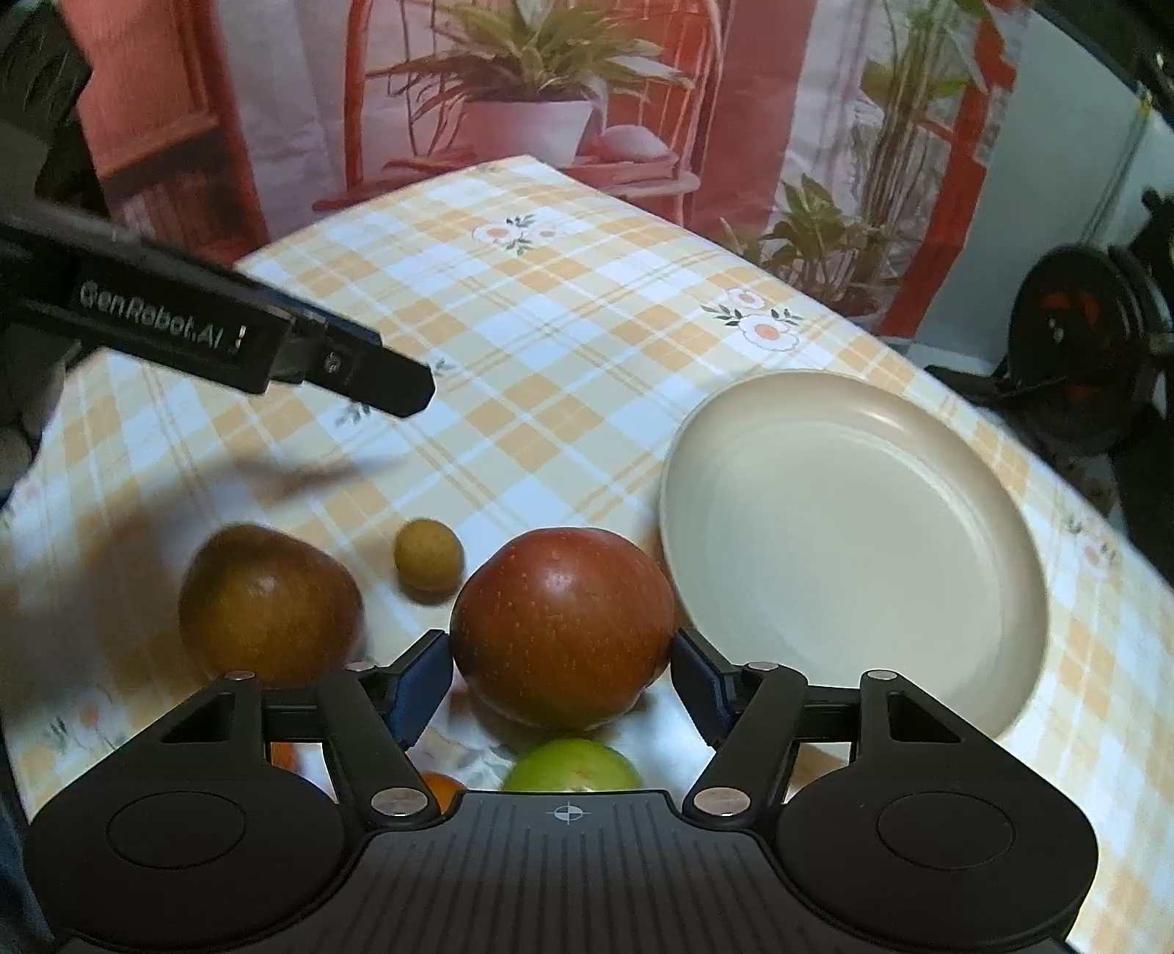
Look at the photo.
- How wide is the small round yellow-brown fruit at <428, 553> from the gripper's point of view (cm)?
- 3 cm.
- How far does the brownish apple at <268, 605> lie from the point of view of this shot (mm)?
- 143 mm.
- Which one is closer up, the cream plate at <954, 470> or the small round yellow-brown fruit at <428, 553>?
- The small round yellow-brown fruit.
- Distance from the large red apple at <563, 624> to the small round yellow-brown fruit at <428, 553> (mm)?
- 88 mm.
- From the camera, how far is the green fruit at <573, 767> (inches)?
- 5 in.
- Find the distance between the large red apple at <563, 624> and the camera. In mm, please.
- 124 mm.
